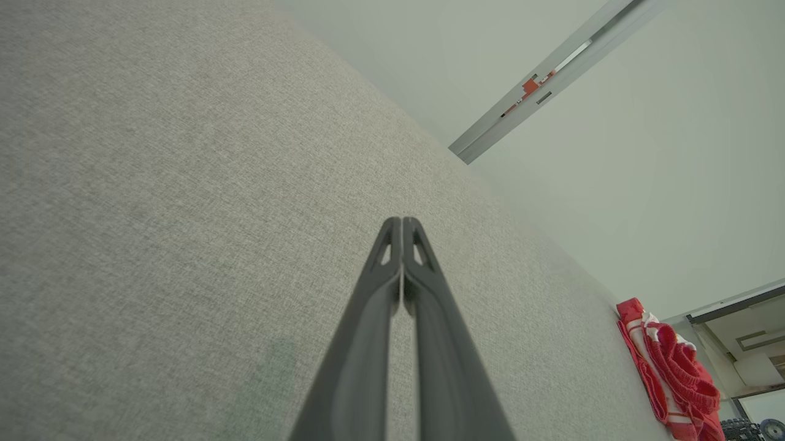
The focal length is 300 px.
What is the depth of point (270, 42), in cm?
29.8
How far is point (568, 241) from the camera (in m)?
0.892
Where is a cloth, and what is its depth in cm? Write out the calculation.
Position in the image: (674, 375)
Opposite edges: (643, 383), (697, 361)
Apparent span = sqrt((697 - 643)^2 + (383 - 361)^2) = 58 px
Actual span ≈ 7.7 cm
Distance = focal length * actual span / apparent span = 300 * 7.7 / 58 = 39.8 cm
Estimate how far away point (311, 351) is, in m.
0.163
